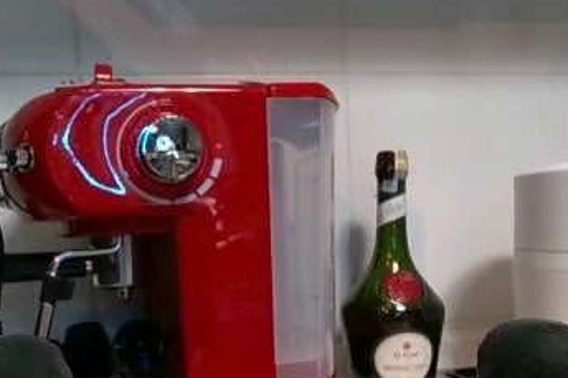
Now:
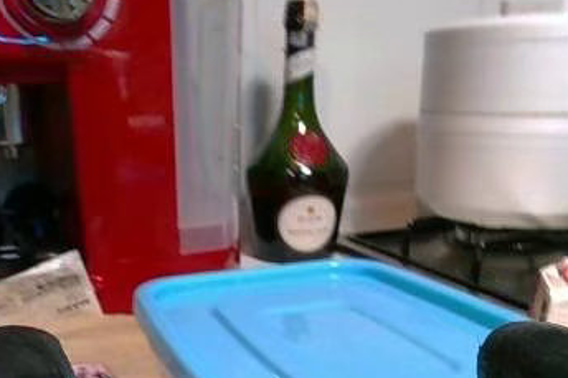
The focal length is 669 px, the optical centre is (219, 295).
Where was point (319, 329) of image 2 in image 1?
out of view
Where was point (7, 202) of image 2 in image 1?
[117, 337]
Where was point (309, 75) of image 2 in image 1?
[401, 218]
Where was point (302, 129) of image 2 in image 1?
[396, 269]
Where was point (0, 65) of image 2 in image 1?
[118, 219]
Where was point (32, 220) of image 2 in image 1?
[139, 354]
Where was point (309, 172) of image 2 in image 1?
[404, 309]
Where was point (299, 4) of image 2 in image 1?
[389, 155]
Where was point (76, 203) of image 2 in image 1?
[180, 340]
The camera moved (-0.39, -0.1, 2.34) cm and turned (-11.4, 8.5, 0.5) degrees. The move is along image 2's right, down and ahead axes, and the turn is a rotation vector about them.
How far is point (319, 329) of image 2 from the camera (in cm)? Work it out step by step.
In image 1: out of view, so can't triangulate
Depth ≈ 25.9 cm
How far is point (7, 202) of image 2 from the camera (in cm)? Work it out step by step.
In image 1: (117, 337)
Lens distortion: small
Without the rotation = (117, 337) rotated by (11.4, -8.5, -0.5) degrees = (11, 204)
Shift in x = 11 − 7 = 4 px, too small to triangulate
Depth ≈ 61.5 cm
